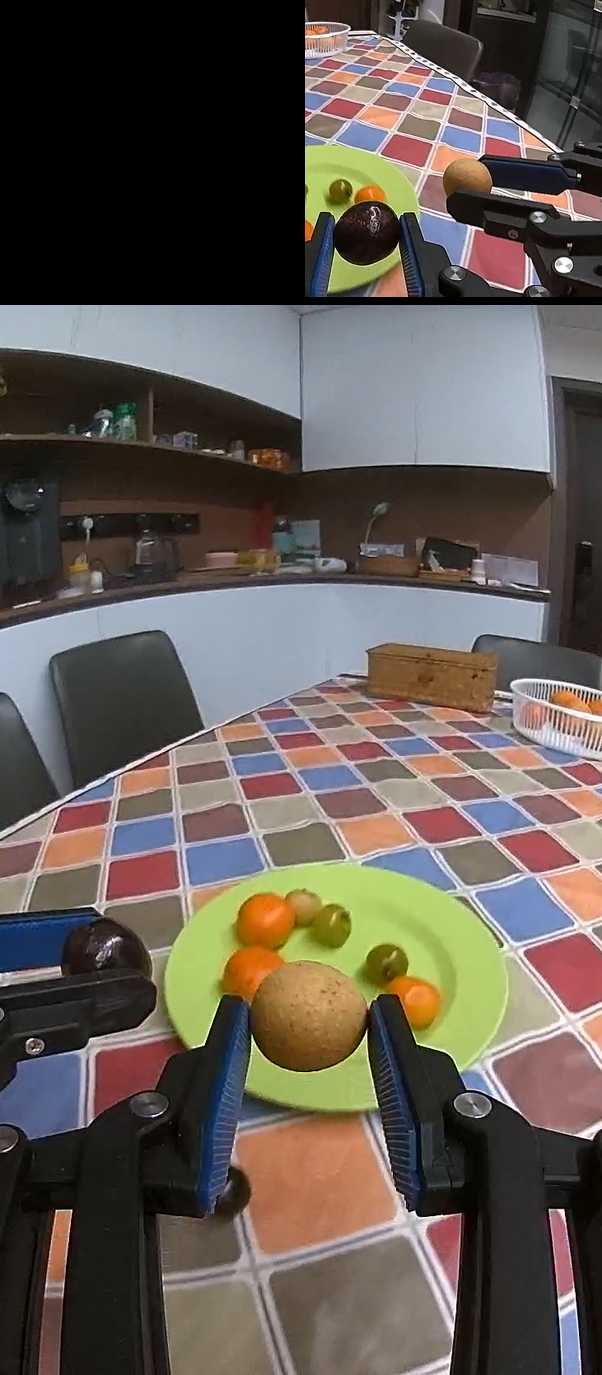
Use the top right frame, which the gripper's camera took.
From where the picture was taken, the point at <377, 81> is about 63.8 cm away.
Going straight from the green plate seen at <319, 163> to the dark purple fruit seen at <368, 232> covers 27.2 cm.
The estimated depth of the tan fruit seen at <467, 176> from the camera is 14.4 cm.
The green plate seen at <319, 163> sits 33.6 cm from the camera.
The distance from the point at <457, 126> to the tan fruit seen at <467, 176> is 38.3 cm.
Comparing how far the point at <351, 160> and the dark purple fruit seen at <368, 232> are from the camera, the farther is the point at <351, 160>.
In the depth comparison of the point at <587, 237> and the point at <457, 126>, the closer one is the point at <587, 237>.
